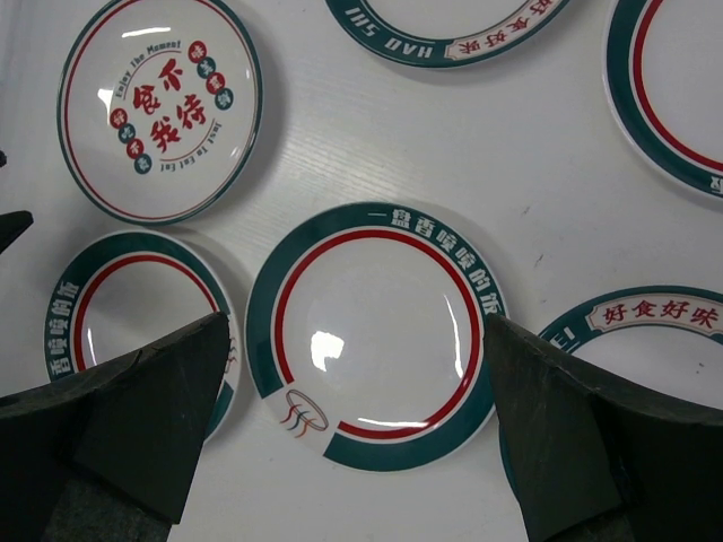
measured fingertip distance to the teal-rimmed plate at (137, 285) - 0.317 m.
